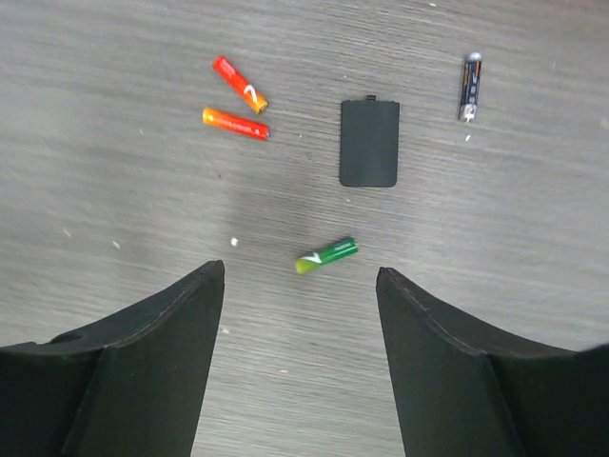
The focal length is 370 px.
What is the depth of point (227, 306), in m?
0.255
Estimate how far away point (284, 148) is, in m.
0.248
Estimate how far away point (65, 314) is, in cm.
25.4
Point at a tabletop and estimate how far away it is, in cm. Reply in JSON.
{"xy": [95, 57], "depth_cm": 24.2}
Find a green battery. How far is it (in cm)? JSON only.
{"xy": [326, 253], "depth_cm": 24.5}
